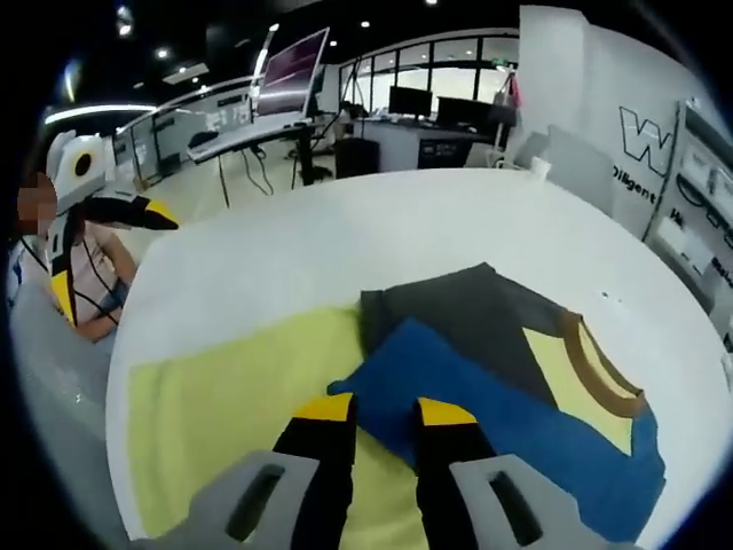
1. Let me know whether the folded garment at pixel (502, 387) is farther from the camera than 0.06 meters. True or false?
True
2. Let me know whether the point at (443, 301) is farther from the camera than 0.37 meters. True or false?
False
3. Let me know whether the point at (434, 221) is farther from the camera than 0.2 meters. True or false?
True
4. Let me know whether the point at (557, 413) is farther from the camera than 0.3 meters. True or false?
False
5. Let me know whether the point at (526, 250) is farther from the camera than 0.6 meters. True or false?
False
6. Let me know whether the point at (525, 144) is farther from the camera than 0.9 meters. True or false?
True
